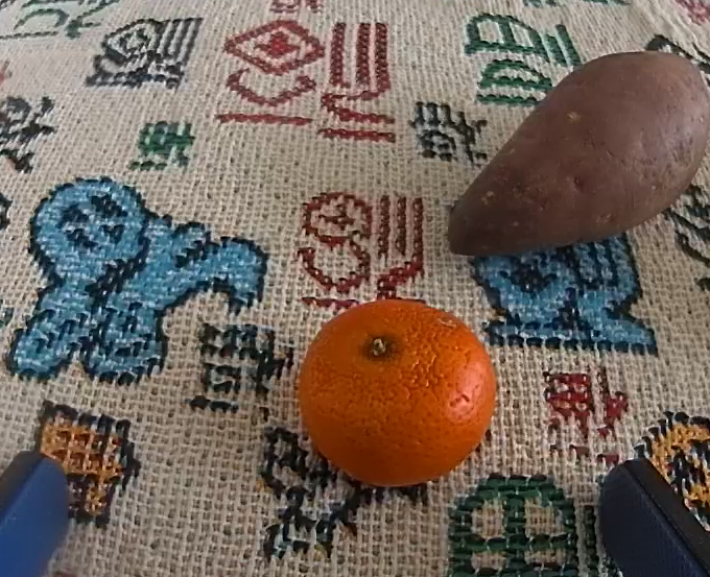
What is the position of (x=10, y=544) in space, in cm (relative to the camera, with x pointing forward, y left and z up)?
(8.2, 5.1, -3.9)

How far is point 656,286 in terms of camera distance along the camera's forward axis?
143 millimetres

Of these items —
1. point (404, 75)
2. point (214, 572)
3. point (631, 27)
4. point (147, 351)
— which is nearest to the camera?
point (214, 572)

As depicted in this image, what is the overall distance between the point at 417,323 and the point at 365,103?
9.1 centimetres

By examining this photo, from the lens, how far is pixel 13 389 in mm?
121

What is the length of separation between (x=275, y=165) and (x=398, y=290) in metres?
0.048

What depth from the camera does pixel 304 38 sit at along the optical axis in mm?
197

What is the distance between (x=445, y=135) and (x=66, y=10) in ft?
0.501

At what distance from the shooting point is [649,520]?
0.089 m

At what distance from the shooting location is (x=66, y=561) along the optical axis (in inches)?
4.00

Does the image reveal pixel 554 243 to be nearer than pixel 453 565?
No

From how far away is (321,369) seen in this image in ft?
0.347

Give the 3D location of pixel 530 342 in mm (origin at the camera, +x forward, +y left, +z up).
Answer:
(133, -37, -12)

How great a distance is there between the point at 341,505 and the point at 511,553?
32mm

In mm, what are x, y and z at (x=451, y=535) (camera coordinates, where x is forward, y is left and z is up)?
(109, -18, -44)

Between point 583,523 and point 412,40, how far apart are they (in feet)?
0.506

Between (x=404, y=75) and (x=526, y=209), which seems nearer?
(x=526, y=209)

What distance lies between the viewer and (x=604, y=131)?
127 millimetres

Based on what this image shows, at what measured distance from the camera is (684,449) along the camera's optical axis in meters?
0.119

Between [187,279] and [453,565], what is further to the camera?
[187,279]

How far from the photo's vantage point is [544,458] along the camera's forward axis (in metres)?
0.118

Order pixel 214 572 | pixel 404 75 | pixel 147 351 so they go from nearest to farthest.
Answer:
pixel 214 572 → pixel 147 351 → pixel 404 75

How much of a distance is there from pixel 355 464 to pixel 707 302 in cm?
9.7
